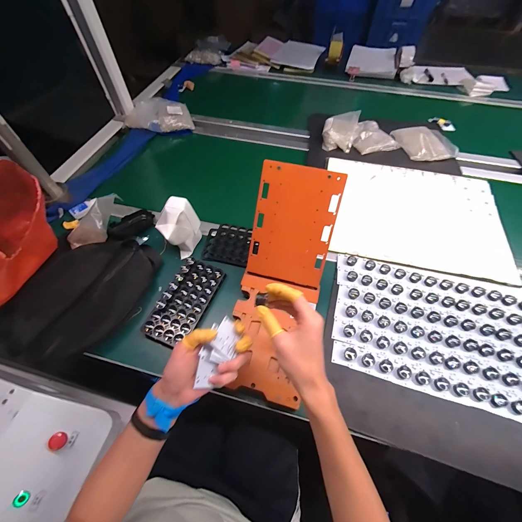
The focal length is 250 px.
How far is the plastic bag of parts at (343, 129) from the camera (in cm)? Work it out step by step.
Opposite edges: (347, 112), (347, 153)
Actual span ≈ 14.3 cm
Span in the image = 153 - 112 = 41 px
Depth = focal length × actual span / span in the image = 250 × 14.3 / 41 = 87.2 cm
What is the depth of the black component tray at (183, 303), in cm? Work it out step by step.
Opposite edges: (207, 264), (159, 343)
Actual span ≈ 20.1 cm
Span in the image = √((207 - 159)² + (343 - 264)²) = 92 px
Depth = focal length × actual span / span in the image = 250 × 20.1 / 92 = 54.6 cm
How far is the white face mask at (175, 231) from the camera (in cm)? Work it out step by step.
Opposite edges: (164, 204), (197, 243)
Actual span ≈ 12.4 cm
Span in the image = √((197 - 164)² + (243 - 204)²) = 51 px
Depth = focal length × actual span / span in the image = 250 × 12.4 / 51 = 60.8 cm
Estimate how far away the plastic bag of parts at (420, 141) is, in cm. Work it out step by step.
Opposite edges: (390, 133), (458, 154)
Actual span ≈ 24.4 cm
Span in the image = √((458 - 390)² + (154 - 133)²) = 71 px
Depth = focal length × actual span / span in the image = 250 × 24.4 / 71 = 85.9 cm
